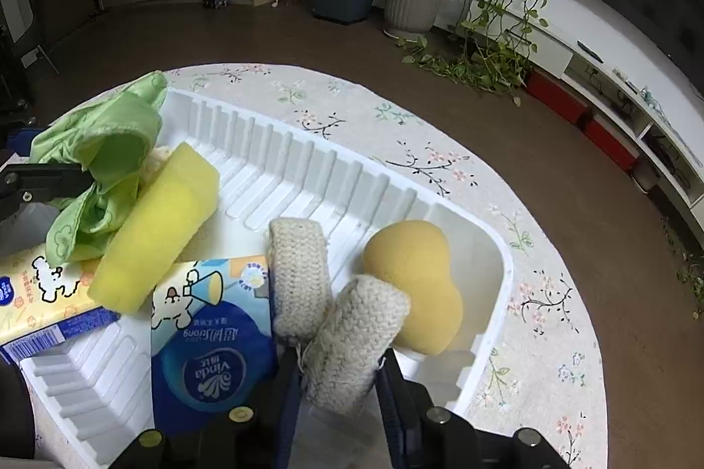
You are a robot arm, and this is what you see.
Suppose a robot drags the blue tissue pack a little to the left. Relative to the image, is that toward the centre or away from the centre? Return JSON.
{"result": "away from the centre"}

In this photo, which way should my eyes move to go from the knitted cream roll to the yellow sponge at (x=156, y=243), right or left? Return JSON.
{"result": "left"}

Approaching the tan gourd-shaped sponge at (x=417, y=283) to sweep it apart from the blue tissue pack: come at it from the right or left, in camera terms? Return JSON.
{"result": "left"}

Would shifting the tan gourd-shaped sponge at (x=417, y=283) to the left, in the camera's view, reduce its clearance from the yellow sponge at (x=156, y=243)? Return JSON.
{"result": "yes"}

